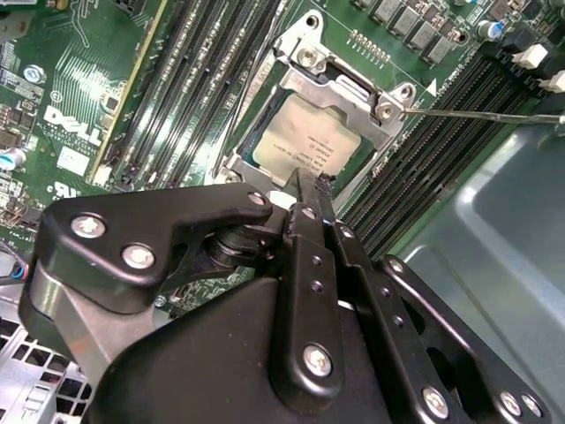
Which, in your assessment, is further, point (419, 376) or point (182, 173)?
point (182, 173)

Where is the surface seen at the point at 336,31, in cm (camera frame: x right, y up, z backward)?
(2.4, 7.9, -15.3)

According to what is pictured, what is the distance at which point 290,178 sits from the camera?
16.4cm

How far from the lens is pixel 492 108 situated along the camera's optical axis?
172mm

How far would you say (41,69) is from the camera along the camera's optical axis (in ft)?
0.50

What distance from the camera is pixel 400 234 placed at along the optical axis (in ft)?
0.68

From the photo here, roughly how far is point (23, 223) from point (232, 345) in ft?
0.59

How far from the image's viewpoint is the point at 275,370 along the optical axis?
0.06m

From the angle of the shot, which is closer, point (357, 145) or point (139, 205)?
point (139, 205)

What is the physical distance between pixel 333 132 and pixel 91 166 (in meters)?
0.12

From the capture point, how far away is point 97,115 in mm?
164

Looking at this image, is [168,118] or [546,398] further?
[168,118]

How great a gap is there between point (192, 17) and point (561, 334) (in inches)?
7.41

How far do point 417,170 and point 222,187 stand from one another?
12.0 cm

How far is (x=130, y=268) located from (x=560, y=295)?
0.504 feet

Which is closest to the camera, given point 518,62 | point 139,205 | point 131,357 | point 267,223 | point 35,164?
point 131,357

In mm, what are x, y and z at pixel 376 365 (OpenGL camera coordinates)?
(21, -34, -76)

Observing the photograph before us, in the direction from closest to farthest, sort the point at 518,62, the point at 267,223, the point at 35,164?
the point at 267,223 → the point at 518,62 → the point at 35,164

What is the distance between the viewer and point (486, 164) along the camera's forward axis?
0.624ft

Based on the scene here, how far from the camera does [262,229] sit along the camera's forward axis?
0.11 m

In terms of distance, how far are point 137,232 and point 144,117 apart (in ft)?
0.35

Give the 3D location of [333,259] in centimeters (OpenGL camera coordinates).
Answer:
(1.5, -1.4, -9.9)

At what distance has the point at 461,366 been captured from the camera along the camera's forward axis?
3.64 inches
